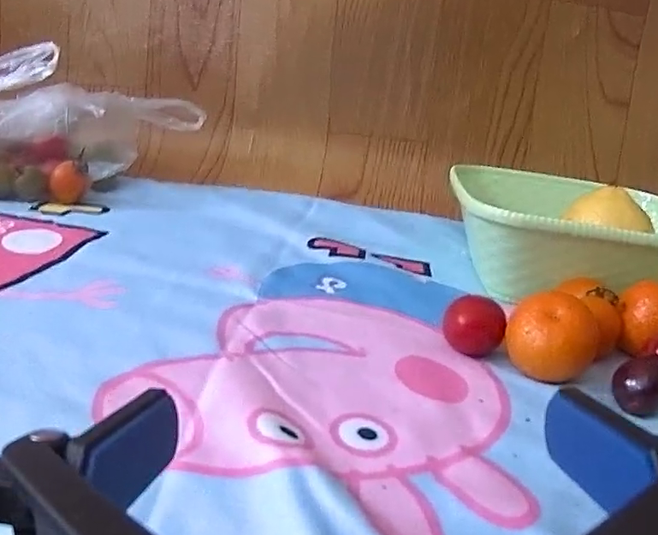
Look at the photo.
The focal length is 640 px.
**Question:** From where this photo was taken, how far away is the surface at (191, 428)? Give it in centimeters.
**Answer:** 22 centimeters

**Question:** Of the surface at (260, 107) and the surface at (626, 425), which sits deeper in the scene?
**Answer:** the surface at (260, 107)

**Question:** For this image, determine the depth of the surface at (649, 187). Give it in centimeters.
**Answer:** 53 centimeters

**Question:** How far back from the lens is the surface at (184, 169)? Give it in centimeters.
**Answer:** 55 centimeters

